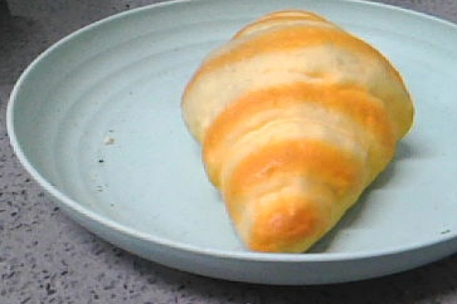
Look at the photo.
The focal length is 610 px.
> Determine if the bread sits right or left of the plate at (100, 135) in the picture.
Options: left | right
right
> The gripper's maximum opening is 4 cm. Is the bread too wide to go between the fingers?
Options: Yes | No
Yes
